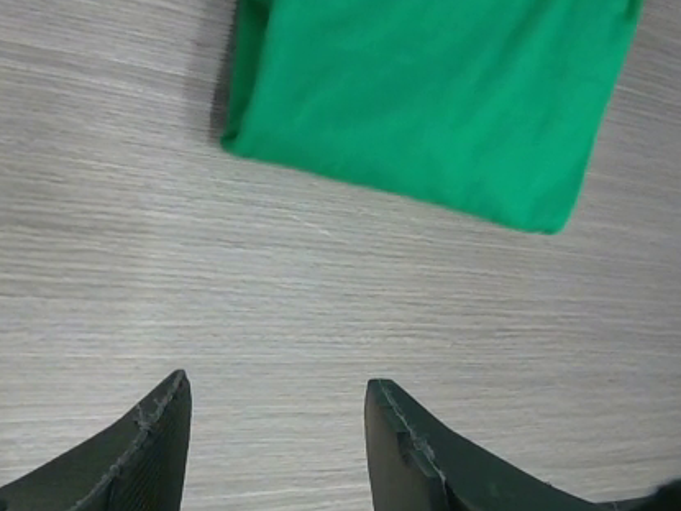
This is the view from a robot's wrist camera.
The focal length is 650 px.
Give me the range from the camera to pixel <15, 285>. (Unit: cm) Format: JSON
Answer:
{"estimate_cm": 26.2}
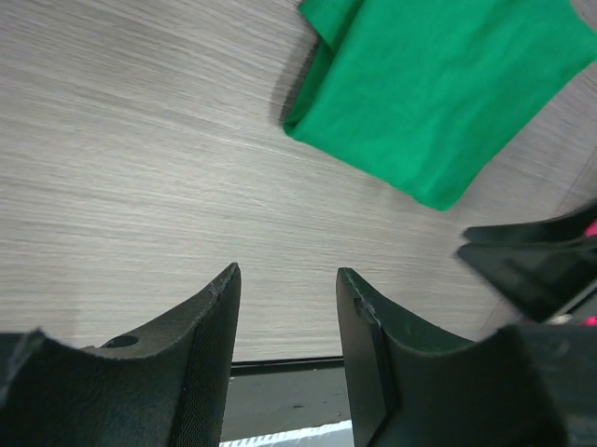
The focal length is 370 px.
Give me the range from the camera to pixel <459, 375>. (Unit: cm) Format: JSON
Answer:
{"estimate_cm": 4.7}
